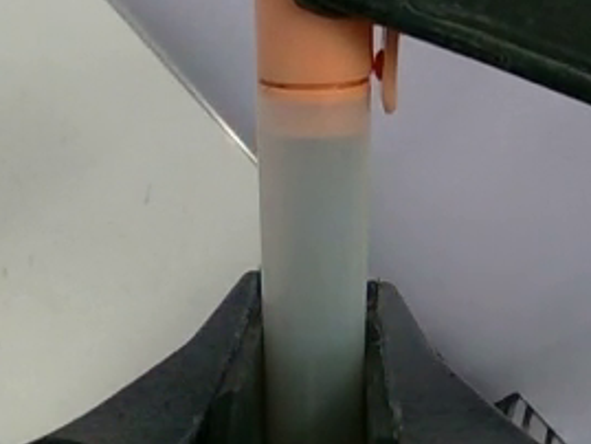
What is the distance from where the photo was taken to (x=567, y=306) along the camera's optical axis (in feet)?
2.30

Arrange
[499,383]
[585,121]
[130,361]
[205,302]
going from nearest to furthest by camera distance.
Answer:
1. [130,361]
2. [205,302]
3. [585,121]
4. [499,383]

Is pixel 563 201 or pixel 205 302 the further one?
pixel 563 201

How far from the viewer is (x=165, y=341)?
522 millimetres

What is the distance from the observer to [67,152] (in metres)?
0.55

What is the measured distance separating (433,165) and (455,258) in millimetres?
84

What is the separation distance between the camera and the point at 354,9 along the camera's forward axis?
3.69 inches

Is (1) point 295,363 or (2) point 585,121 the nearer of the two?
(1) point 295,363

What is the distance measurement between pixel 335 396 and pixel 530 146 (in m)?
0.60

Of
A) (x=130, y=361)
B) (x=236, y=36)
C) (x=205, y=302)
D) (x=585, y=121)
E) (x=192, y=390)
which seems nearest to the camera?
(x=192, y=390)

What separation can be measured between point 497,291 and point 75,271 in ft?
1.21

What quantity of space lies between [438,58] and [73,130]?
0.28 m

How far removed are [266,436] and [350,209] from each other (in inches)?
1.46

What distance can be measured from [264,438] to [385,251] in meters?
0.67

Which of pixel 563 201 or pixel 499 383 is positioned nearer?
pixel 563 201

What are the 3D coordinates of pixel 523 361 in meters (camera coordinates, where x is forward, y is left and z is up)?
(0.740, -0.199, -0.121)

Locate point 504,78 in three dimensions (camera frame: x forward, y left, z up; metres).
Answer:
(0.643, -0.159, 0.110)

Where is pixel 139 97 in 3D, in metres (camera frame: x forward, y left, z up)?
(0.635, 0.113, 0.091)

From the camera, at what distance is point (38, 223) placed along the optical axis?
0.51 meters

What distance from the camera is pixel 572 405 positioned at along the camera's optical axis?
29.16 inches

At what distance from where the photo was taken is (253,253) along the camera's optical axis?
0.63 metres

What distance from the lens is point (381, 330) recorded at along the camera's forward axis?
11.5cm

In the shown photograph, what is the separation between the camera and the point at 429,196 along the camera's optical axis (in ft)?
2.31
